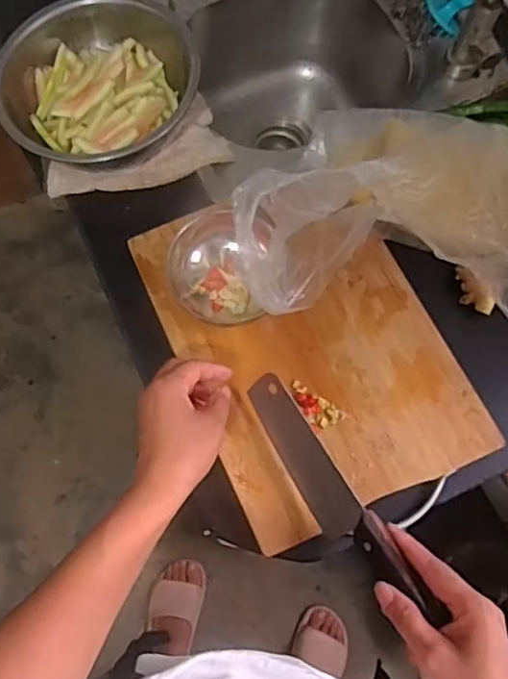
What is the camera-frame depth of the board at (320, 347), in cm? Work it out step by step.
Edge pixels: (178, 218), (320, 532)
Real span across the line of sight ≈ 33.6 cm
Span in pixels = sqrt((320 - 178)^2 + (532 - 218)^2) = 345 px
Focal length ≈ 580 px
Depth = focal length * real span / span in pixels = 580 * 33.6 / 345 = 56.5 cm
